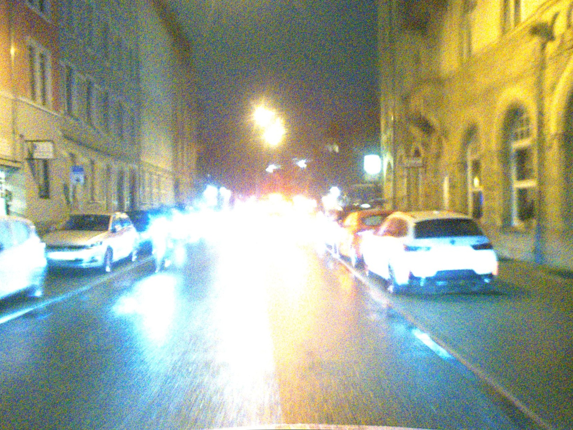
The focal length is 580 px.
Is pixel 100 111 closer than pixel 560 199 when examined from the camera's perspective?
No

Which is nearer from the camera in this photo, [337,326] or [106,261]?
[337,326]

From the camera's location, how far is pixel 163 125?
152 feet

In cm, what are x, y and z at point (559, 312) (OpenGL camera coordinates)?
(383, -131, -809)

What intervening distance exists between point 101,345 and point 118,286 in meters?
5.47

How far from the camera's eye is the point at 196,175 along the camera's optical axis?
63842mm

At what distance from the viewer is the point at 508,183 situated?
1485cm

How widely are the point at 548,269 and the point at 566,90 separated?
11.5 ft

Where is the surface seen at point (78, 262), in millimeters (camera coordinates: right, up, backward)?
(-5111, -1108, -14255)

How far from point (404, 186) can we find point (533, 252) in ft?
49.8

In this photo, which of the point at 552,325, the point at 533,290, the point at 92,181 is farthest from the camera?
the point at 92,181

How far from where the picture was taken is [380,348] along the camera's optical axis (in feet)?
22.1

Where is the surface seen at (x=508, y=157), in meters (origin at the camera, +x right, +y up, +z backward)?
(5.69, 1.41, -14.79)

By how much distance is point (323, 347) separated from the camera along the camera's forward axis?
6.75m

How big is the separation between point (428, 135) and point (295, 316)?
1506 cm

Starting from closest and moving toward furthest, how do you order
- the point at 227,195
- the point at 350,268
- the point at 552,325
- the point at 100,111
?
the point at 552,325
the point at 350,268
the point at 100,111
the point at 227,195

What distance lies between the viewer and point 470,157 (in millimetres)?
18433

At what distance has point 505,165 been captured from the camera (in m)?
15.2

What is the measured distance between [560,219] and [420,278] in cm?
410

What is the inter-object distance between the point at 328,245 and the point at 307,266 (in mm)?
7423

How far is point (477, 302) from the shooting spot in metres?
9.54

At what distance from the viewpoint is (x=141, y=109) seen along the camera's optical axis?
128 feet

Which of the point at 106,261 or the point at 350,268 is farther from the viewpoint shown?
the point at 350,268
